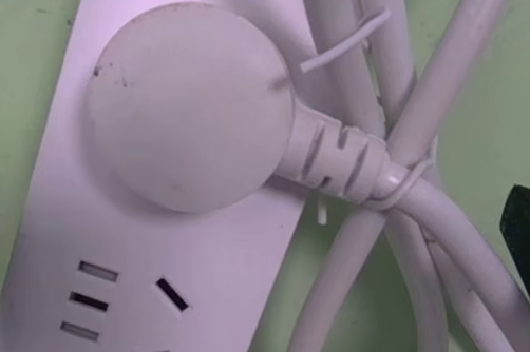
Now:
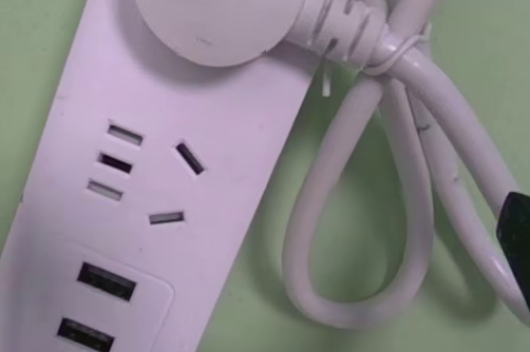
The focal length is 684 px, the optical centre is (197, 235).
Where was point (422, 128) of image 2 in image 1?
[431, 233]
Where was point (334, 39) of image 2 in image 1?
[327, 177]
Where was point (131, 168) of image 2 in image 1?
[107, 306]
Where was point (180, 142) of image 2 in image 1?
[160, 278]
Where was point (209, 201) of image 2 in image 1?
[197, 338]
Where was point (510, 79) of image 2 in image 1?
[526, 170]
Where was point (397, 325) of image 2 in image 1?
out of view
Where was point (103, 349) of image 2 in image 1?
out of view
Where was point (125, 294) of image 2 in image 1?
out of view
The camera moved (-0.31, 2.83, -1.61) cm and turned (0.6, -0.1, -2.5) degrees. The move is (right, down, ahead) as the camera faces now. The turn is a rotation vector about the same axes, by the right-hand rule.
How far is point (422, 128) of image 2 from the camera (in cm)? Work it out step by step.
In image 1: (431, 233)
Lens distortion: small
Corrected for the turn = (431, 233) rotated by (-0.6, 0.1, 2.5) degrees = (432, 250)
Parallax in y = 250 - 128 = 122 px
Pixels from centre = 250 - 235 = 15 px
Depth = (focal length * move down - pixels from centre * move ahead) / parallax = (684 * 2.83 - 15 * (-1.61)) / 122 = (1935.72 - (-24.15)) / 122 = 1959.87 / 122 = 16.1 cm
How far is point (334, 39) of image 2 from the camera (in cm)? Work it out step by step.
In image 1: (327, 177)
Lens distortion: small
Corrected for the turn = (327, 177) rotated by (-0.6, 0.1, 2.5) degrees = (330, 190)
Parallax in y = 190 - 39 = 151 px
Pixels from centre = 190 - 235 = -45 px
Depth = (focal length * move down - pixels from centre * move ahead) / parallax = (684 * 2.83 - (-45) * (-1.61)) / 151 = (1935.72 - 72.45) / 151 = 1863.27 / 151 = 12.3 cm
